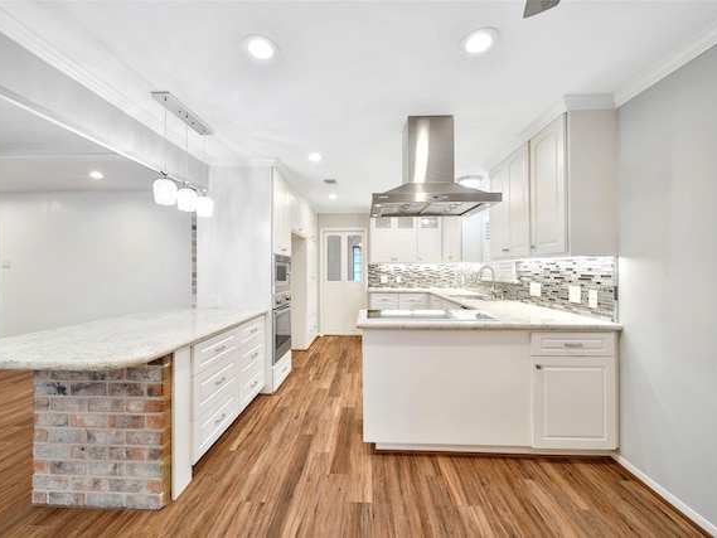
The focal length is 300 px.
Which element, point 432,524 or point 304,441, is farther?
point 304,441

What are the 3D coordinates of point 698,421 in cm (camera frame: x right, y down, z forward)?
(172, 77, 156)

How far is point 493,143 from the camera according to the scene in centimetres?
276

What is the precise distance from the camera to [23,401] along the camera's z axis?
2682 mm

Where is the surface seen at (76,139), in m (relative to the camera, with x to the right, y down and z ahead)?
(-1.70, -0.78, 1.73)

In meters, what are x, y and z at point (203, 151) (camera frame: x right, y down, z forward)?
(-1.52, -1.14, 2.85)

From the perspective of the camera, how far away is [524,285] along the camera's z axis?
10.8 feet

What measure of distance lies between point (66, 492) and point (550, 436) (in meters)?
2.89

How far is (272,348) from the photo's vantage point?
3.10 meters

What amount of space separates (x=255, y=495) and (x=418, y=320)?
1460mm

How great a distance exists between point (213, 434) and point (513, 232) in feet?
9.64

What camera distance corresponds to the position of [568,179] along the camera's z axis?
6.84 feet

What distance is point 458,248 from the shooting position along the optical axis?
5.14 meters

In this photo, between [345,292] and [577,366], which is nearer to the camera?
[577,366]

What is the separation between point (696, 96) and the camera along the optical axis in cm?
157

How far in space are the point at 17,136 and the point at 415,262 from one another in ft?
15.7

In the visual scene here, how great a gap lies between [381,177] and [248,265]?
74.6 inches

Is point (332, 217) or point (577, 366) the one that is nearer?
point (577, 366)

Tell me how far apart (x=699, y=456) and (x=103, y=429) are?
10.1 feet

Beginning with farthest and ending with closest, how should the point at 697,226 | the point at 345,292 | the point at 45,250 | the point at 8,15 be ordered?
the point at 345,292 > the point at 45,250 > the point at 697,226 > the point at 8,15

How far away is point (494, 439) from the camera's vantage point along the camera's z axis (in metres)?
2.06

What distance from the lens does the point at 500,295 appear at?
3859 mm

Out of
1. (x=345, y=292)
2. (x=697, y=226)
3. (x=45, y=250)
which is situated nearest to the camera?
(x=697, y=226)
